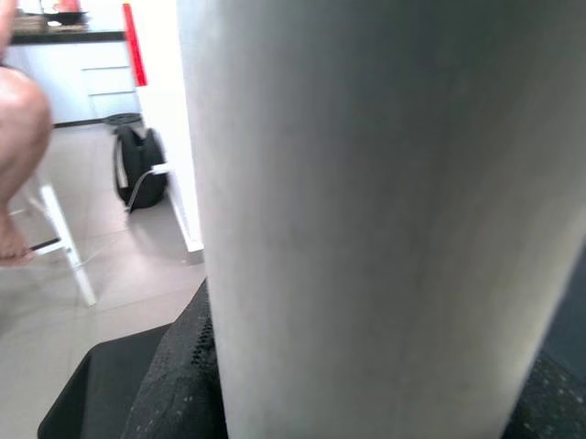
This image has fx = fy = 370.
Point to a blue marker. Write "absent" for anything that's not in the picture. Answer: absent
